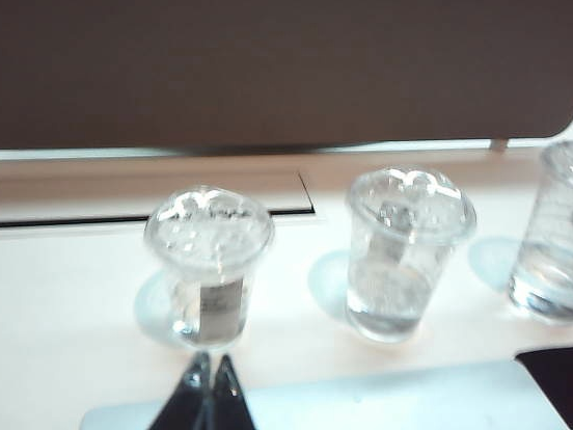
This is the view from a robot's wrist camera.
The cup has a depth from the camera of 0.324 metres.
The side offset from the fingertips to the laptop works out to 0.060 metres to the right.
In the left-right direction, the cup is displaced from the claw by 0.026 metres to the left.
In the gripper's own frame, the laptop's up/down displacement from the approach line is 0.218 metres down.
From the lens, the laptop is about 0.333 metres away.
